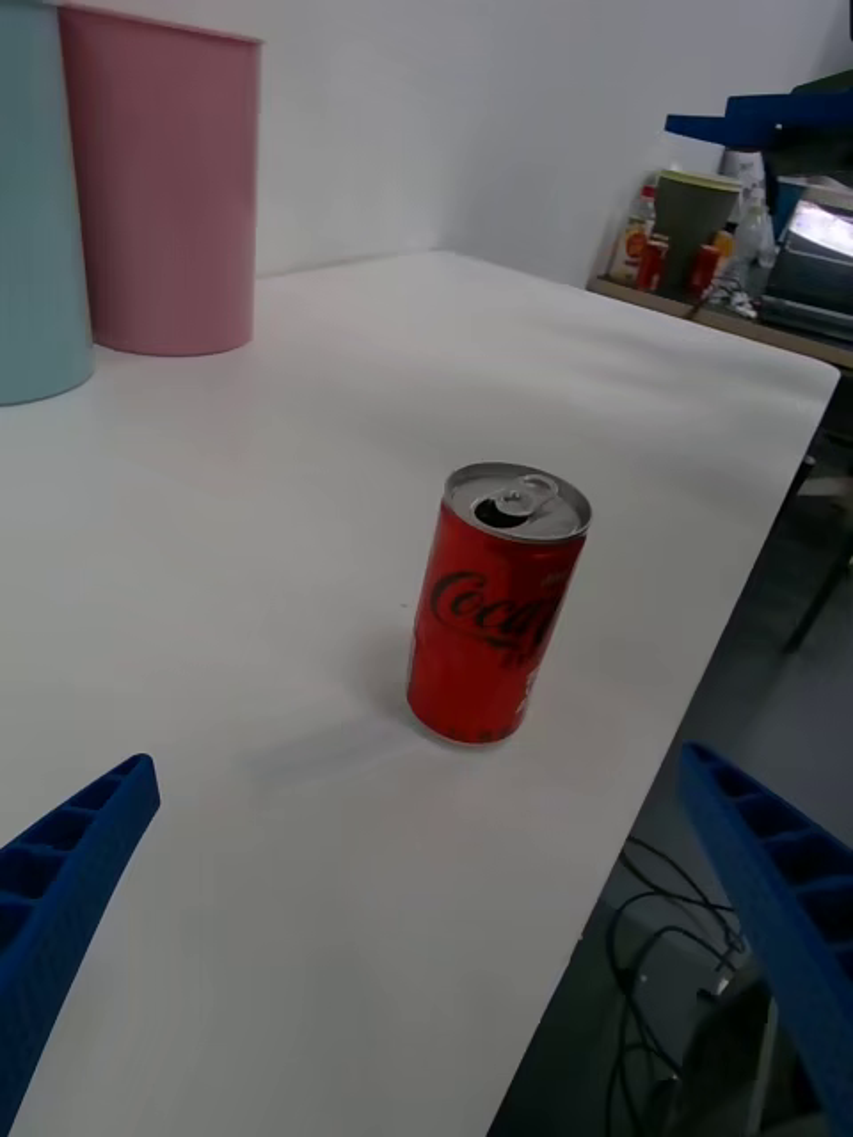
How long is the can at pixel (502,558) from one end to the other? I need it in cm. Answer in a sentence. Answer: The span of the can at pixel (502,558) along its longest direction is 10.8cm.
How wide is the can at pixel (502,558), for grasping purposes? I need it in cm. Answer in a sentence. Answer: The width across the can at pixel (502,558) works out to 4.8cm.
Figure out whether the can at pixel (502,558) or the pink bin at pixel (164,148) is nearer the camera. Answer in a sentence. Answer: Looking at the pink bin at pixel (164,148) and the can at pixel (502,558), the camera sits closer to the can.
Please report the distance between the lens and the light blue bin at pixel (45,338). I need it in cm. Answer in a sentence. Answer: The light blue bin at pixel (45,338) appears at a camera distance of 46.0cm.
